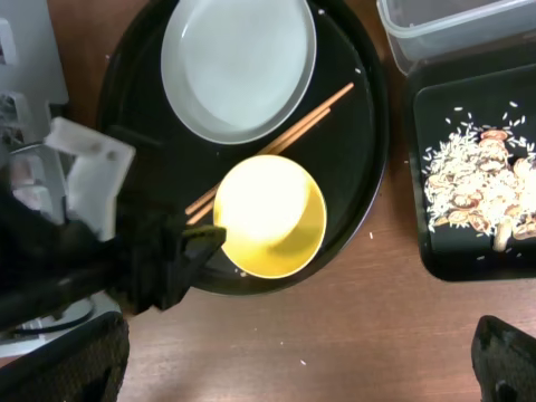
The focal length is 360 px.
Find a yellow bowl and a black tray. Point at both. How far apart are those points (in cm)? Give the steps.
Yellow bowl: pixel (270, 207), depth ≈ 39.8 cm
Black tray: pixel (526, 74), depth ≈ 31.5 cm
Difference in the image plane ≈ 25.8 cm
Depth difference = 39.8 − 31.5 = 8.3 cm
Straight-line distance = √(difference in the image plane² + depth difference²) = √(25.8² + 8.3²) = 27.1 cm
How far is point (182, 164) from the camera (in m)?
0.438
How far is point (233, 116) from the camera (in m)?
0.409
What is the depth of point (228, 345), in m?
0.434
